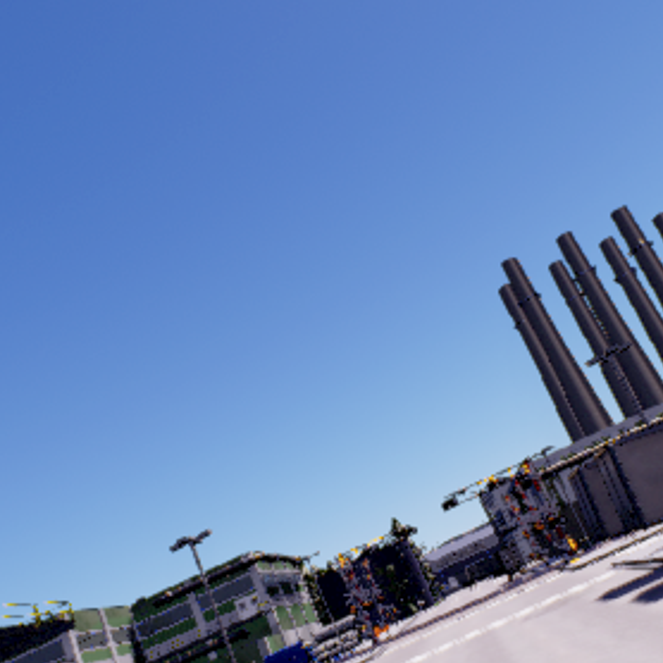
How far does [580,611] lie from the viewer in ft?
83.9

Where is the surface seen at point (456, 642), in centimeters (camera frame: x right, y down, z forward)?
(602, 1503, 3520)

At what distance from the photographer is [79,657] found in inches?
2881

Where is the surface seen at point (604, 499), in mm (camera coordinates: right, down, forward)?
(10211, 6400, 27823)

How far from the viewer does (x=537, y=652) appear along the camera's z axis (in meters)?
20.5

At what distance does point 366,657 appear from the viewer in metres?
53.5

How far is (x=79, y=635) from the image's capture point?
249 feet

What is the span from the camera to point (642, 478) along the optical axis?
2317cm

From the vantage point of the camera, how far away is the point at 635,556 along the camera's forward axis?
116 feet

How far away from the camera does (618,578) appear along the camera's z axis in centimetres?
3153

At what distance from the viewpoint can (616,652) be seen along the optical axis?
1547 cm
